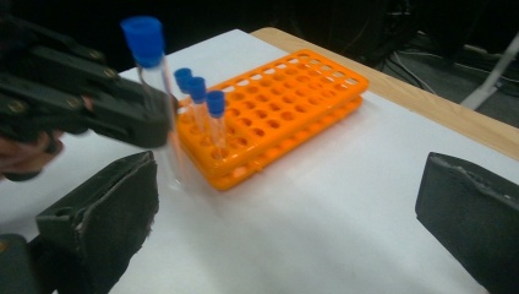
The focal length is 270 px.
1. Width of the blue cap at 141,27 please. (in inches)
0.6 inches
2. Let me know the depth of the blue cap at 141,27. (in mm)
118 millimetres
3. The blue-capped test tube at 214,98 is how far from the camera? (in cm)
21.3 centimetres
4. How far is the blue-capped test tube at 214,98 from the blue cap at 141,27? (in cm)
9.8 centimetres
